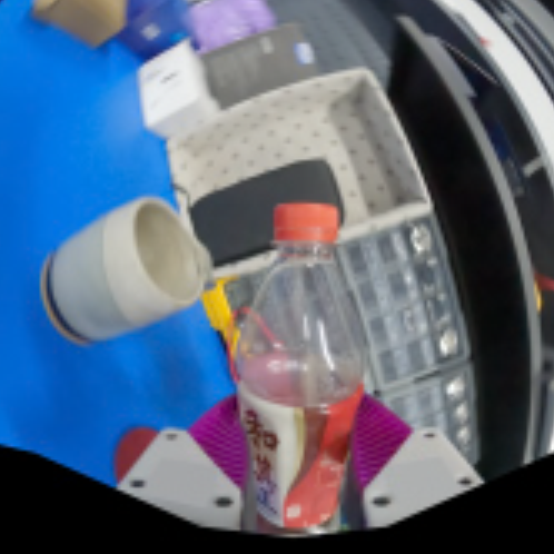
In this picture, how far from the camera is point 372,175? Give it in millimetres. Roughly is fine.
435 millimeters
Give me the depth of point 298,455. Give it in millimetres. Roughly is fine.
102 millimeters
I need to know if point 125,125 is closer than 610 millimeters to the camera. (Y/N)
Y
depth of point 452,258
Give it in millimetres. Roughly is fine.
563 millimeters
point 98,395 or point 271,45 nearer to camera
point 98,395
What is the depth value of point 178,302? Give it in millimetres. Roughly is fine.
165 millimeters
